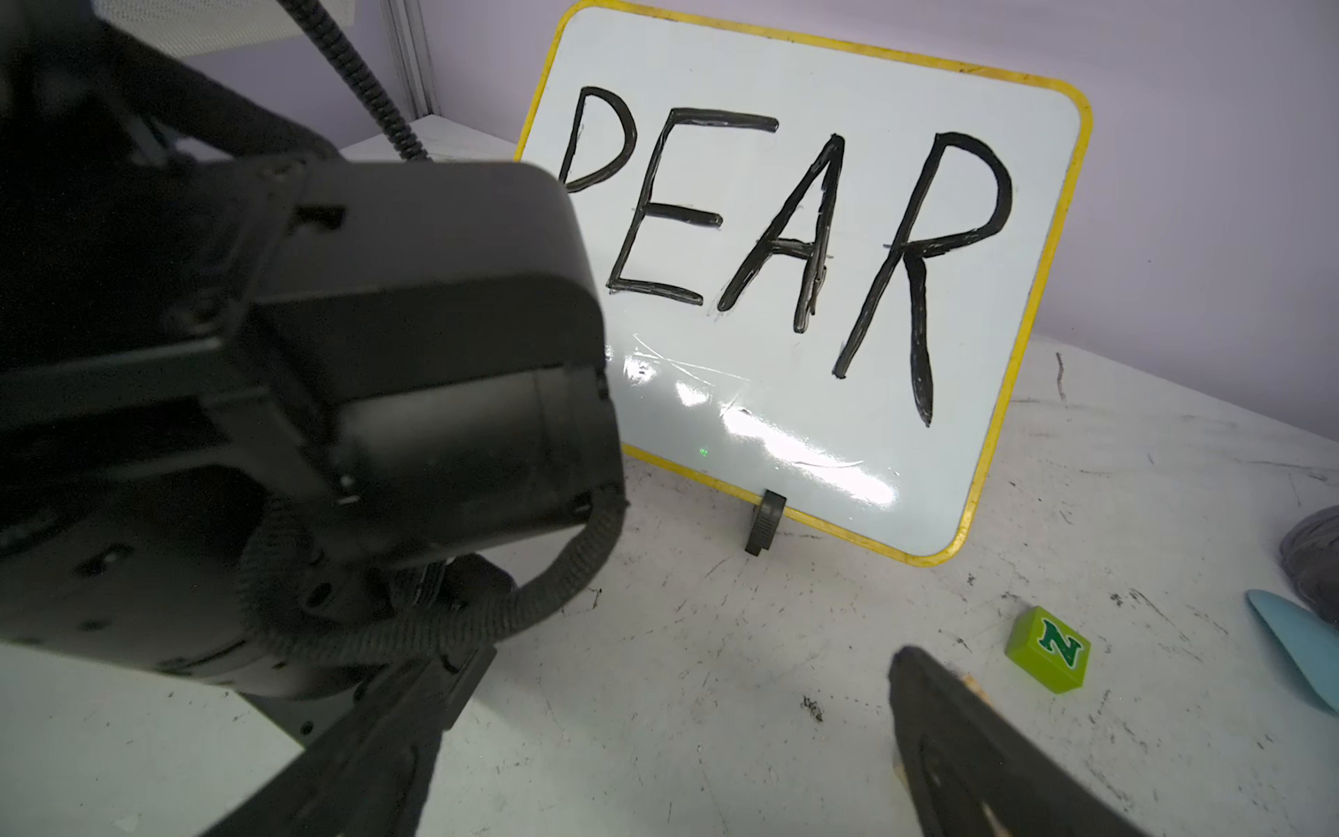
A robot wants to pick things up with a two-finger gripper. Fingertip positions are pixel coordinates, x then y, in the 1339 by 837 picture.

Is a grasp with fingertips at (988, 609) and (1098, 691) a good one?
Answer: Yes

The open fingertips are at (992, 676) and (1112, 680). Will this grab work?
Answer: No

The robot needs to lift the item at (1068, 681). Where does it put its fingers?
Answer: [[994, 617], [1088, 689]]

